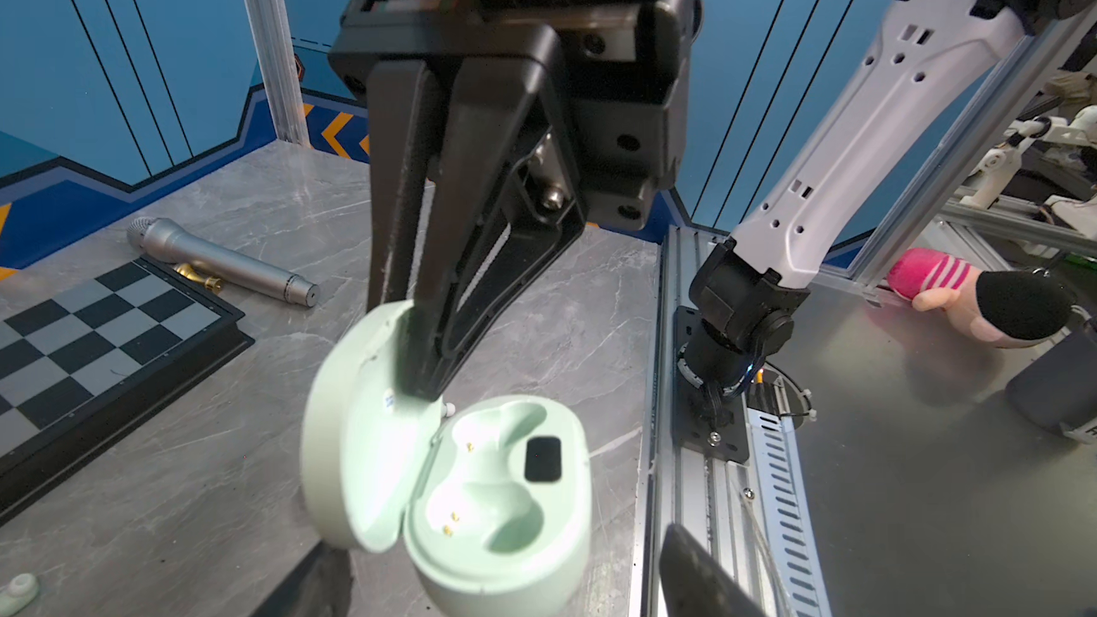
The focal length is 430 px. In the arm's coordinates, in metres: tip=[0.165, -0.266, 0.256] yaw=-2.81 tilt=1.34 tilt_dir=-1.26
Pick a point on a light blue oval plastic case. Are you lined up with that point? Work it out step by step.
Light blue oval plastic case: pixel (447, 462)
Going straight down, the gripper lands at: (502, 553)
Error right in the image: about -0.014 m
Error up in the image: about 0.018 m
Image right, in the arm's axes = (cos(yaw), sin(yaw)) = (cos(-2.81), sin(-2.81)) = (-0.946, -0.326)
Image up, in the arm's axes = (-sin(yaw), cos(yaw)) = (0.326, -0.946)
Move = error right * image right + error up * image up = -0.014 * (-0.946, -0.326) + 0.018 * (0.326, -0.946) = (0.019, -0.012) m
New position = tip + move = (0.165, -0.266) + (0.019, -0.012) = (0.184, -0.278) m
Distance to move = sqrt(0.019^2 + (-0.012)^2) = 0.022 m
Lined up (within 0.02 m)? 0.022 >= 0.02, so no
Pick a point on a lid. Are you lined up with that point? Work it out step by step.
Lid: pixel (350, 493)
Going straight down, the gripper lands at: (502, 553)
Error right in the image: about -0.030 m
Error up in the image: about 0.001 m
Image right, in the arm's axes = (cos(yaw), sin(yaw)) = (cos(-2.81), sin(-2.81)) = (-0.946, -0.326)
Image up, in the arm's axes = (-sin(yaw), cos(yaw)) = (0.326, -0.946)
Move = error right * image right + error up * image up = -0.030 * (-0.946, -0.326) + 0.001 * (0.326, -0.946) = (0.029, 0.009) m
New position = tip + move = (0.165, -0.266) + (0.029, 0.009) = (0.194, -0.257) m
Distance to move = sqrt(0.029^2 + 0.009^2) = 0.030 m
Lined up (within 0.02 m)? 0.030 >= 0.02, so no
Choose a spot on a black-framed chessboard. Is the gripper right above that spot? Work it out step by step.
Black-framed chessboard: pixel (29, 396)
Going straight down, the gripper lands at: (502, 553)
Error right in the image: about -0.351 m
Error up in the image: about 0.177 m
Image right, in the arm's axes = (cos(yaw), sin(yaw)) = (cos(-2.81), sin(-2.81)) = (-0.946, -0.326)
Image up, in the arm's axes = (-sin(yaw), cos(yaw)) = (0.326, -0.946)
Move = error right * image right + error up * image up = -0.351 * (-0.946, -0.326) + 0.177 * (0.326, -0.946) = (0.390, -0.053) m
New position = tip + move = (0.165, -0.266) + (0.390, -0.053) = (0.555, -0.319) m
Distance to move = sqrt(0.390^2 + (-0.053)^2) = 0.394 m
Lined up (within 0.02 m)? 0.394 >= 0.02, so no
